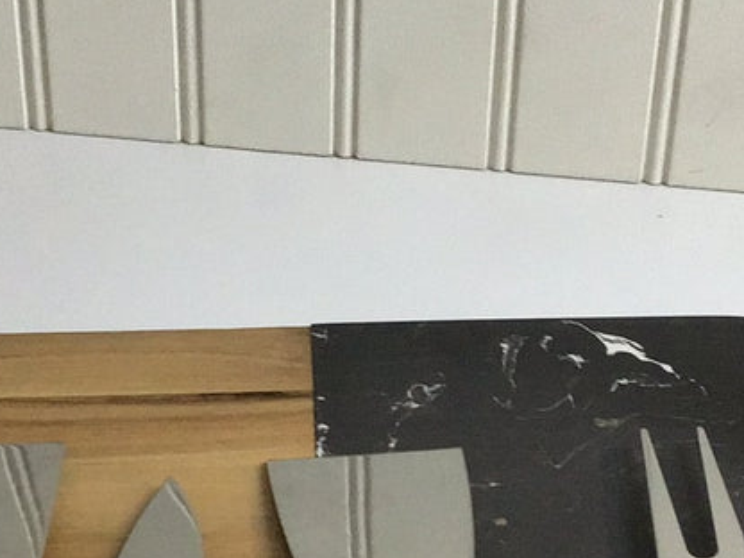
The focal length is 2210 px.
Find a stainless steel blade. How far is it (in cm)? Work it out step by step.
Position in the image: (378, 523)
Opposite edges: (276, 508), (474, 535)
Size in pixels = √((474 - 276)² + (535 - 508)²) = 200 px
Physical size ≈ 5.2 cm
Distance = focal length · physical size / size in pixels = 2210 · 5.2 / 200 = 57.5 cm
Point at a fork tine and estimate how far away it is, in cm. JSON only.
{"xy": [727, 519], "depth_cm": 57.1}
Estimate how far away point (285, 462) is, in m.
0.596
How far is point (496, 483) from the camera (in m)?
0.595
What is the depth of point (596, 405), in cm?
62.1
